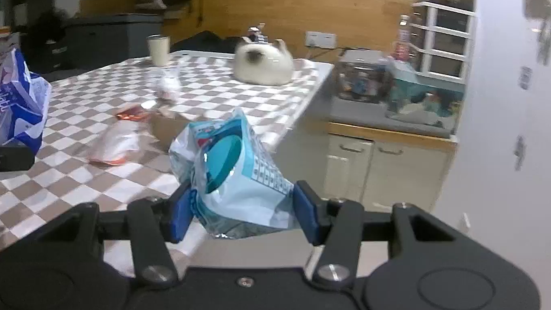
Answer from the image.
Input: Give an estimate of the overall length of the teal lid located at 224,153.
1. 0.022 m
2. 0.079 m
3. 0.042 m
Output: 1. 0.022 m
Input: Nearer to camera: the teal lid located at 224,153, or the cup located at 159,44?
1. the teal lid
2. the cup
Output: 1. the teal lid
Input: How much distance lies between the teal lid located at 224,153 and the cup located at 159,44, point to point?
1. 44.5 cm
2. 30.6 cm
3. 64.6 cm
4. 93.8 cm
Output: 4. 93.8 cm
